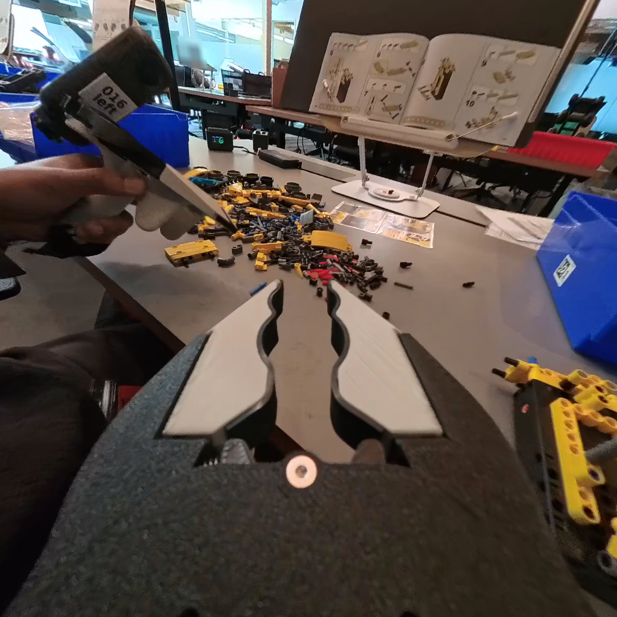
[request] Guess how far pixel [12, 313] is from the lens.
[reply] 87.8 cm
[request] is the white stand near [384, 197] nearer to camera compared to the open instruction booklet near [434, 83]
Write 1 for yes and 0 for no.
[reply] 0
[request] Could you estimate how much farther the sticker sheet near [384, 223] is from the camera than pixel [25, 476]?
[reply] 33.0 cm
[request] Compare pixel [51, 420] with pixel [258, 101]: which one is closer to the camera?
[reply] pixel [51, 420]
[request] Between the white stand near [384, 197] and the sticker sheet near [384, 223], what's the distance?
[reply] 14.4 cm
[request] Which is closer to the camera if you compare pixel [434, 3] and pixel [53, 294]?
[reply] pixel [434, 3]
